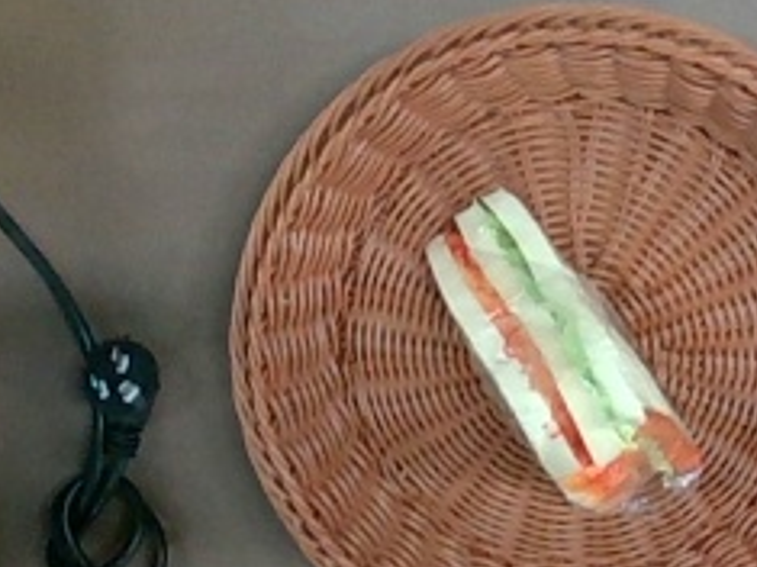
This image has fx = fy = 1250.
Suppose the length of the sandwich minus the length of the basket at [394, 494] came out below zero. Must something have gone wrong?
no
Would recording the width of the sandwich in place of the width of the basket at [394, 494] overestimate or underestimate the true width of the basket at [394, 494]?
underestimate
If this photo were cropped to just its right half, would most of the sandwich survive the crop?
yes
